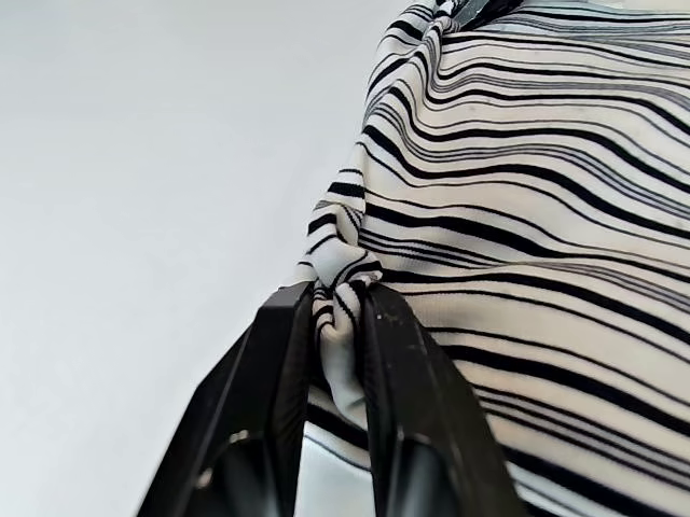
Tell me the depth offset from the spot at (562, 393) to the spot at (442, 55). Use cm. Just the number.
9.1
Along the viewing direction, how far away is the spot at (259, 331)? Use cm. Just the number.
6.8
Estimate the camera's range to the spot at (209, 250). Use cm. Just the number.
13.2
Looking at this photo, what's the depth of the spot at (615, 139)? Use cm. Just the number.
13.0
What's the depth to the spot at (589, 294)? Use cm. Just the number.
9.3
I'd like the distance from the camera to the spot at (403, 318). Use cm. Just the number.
7.3
